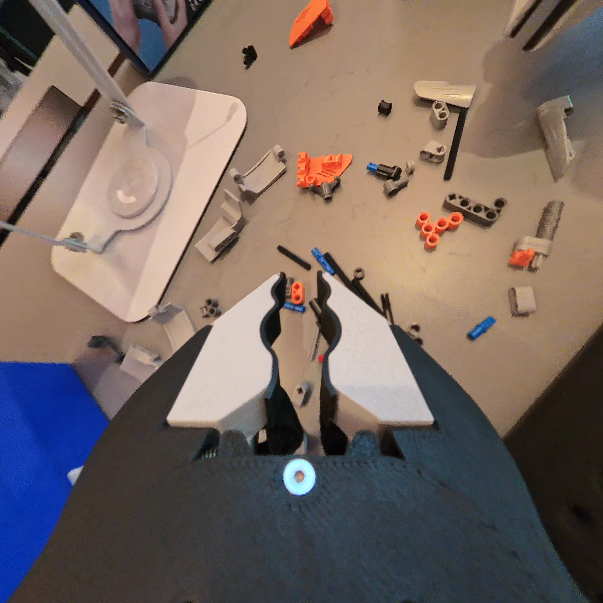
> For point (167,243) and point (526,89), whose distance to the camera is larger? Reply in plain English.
Point (167,243), it's more distant.
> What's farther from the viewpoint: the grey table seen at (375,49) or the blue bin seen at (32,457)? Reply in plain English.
I'd go with the grey table.
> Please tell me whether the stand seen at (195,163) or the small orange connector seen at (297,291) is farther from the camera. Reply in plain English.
The stand is deeper.
